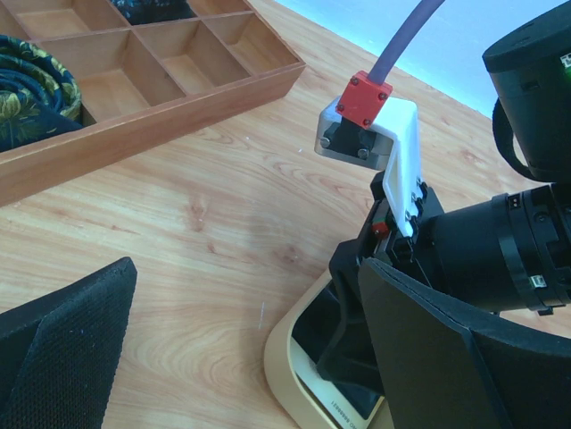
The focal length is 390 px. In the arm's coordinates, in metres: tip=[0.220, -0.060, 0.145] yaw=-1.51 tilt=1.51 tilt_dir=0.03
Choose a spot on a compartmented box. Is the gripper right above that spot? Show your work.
Compartmented box: at (133, 134)
Spot straight below the gripper: (157, 358)
Error right in the picture ≈ -0.053 m
Error up in the picture ≈ 0.152 m
Picture right, in the arm's axes = (cos(yaw), sin(yaw)) = (cos(-1.51), sin(-1.51)) = (0.061, -0.998)
Picture up, in the arm's axes = (-sin(yaw), cos(yaw)) = (0.998, 0.061)
Move = error right * picture right + error up * picture up = -0.053 * (0.061, -0.998) + 0.152 * (0.998, 0.061) = (0.148, 0.062) m
Goal = tip + move = (0.220, -0.060) + (0.148, 0.062) = (0.368, 0.002) m
Distance to move = sqrt(0.148^2 + 0.062^2) = 0.160 m
Lined up (within 0.02 m)? 0.160 >= 0.02, so no
